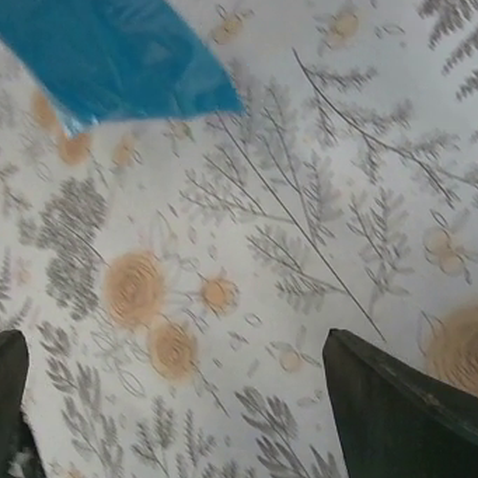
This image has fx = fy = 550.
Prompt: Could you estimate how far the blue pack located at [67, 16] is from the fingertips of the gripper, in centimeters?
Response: It's 8.7 centimeters.

